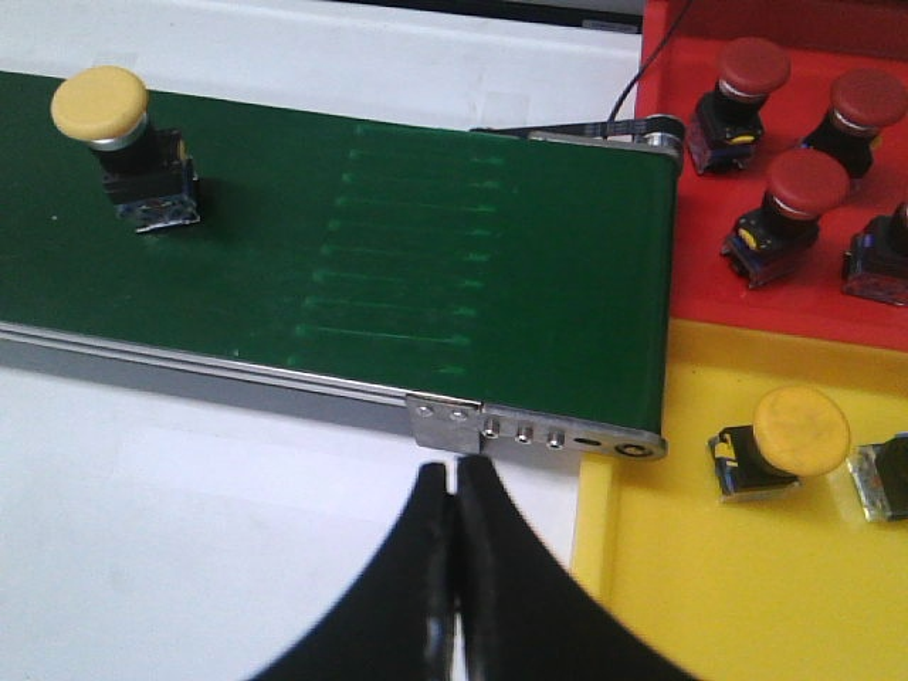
how much to nudge the hand left or right for the yellow tray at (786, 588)
Answer in a sentence.
Answer:
Seen from the wrist camera, the yellow tray is offset from the fingertips by 6.0 inches to the right.
Please say distance from gripper finger tip until the yellow cap at (102, 102). Answer in a sentence.
Answer:
The separation between the fingertips and the yellow cap at (102, 102) measures 10.4 inches.
Tell me whether the hand should shift up or down, as the wrist camera sees it, to point at the yellow tray. Answer in a sentence.
Answer:
As shown by the wrist cam, the gripper reaches the yellow tray in aim by moving down.
Suppose you drive the end effector forward by 3 inches. Would you still come up short of the yellow tray? Reply YES or NO.
Answer:
YES.
